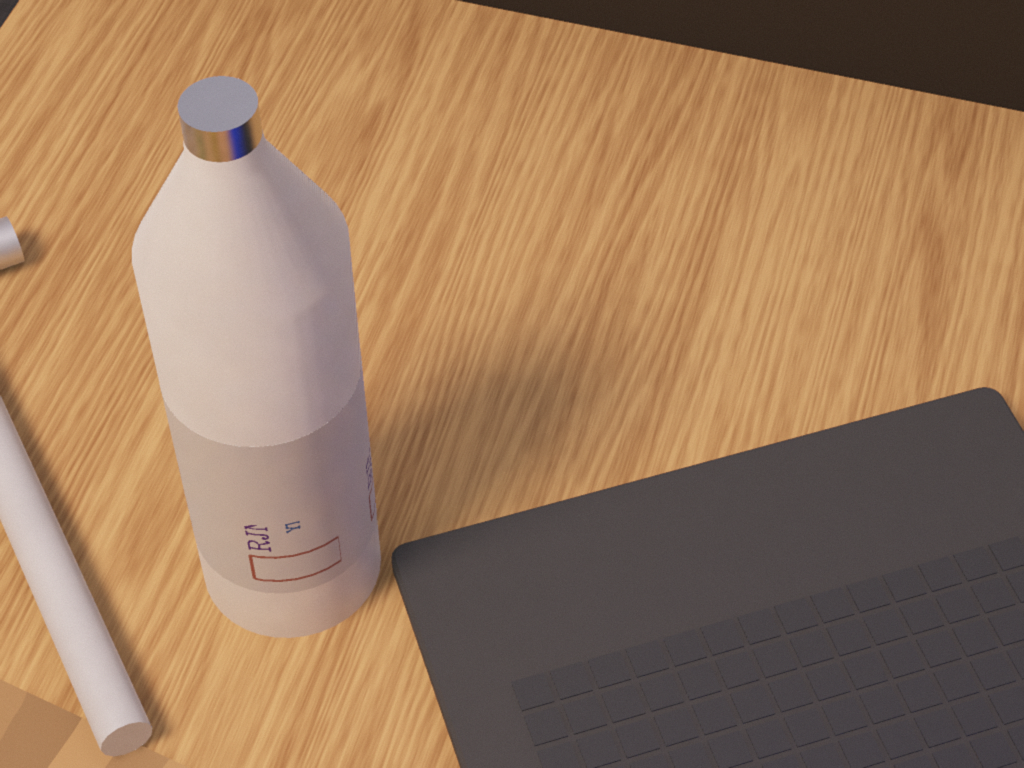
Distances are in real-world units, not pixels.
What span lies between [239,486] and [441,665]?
143mm

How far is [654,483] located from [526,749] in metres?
0.163

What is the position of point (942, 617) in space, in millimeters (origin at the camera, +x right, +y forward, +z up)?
(206, 948, -112)

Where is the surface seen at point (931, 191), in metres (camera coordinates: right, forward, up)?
(0.242, 1.139, 0.111)

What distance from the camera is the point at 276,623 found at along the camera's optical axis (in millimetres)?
945

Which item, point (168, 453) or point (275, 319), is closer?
point (275, 319)

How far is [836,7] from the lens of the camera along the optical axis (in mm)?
1161

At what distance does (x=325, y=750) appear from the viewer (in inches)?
36.13

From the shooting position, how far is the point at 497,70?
120.3cm

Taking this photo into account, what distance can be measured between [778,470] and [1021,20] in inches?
12.69

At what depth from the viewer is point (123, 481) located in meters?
1.013

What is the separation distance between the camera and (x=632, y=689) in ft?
3.027

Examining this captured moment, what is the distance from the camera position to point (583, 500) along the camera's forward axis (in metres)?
0.991

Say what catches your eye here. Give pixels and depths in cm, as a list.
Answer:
- bottle (260, 371): 79.5 cm

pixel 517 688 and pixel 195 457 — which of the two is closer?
pixel 195 457

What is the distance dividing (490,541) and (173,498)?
0.544ft

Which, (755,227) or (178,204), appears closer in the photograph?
(178,204)

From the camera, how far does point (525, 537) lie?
97.7 centimetres
